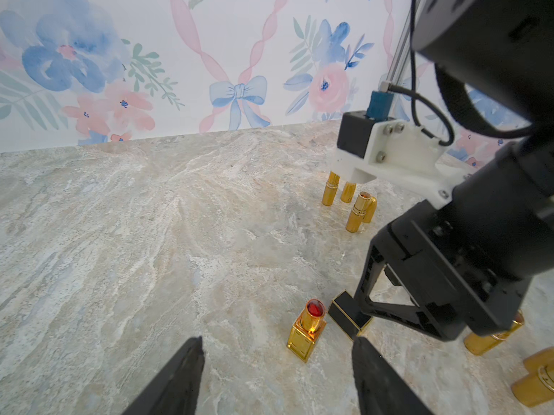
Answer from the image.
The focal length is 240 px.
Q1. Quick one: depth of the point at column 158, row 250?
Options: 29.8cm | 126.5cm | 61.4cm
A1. 29.8cm

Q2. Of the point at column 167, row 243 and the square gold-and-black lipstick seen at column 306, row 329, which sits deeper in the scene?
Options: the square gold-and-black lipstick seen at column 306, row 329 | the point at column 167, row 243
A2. the point at column 167, row 243

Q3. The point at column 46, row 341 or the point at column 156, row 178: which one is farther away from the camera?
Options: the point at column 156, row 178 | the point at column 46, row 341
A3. the point at column 156, row 178

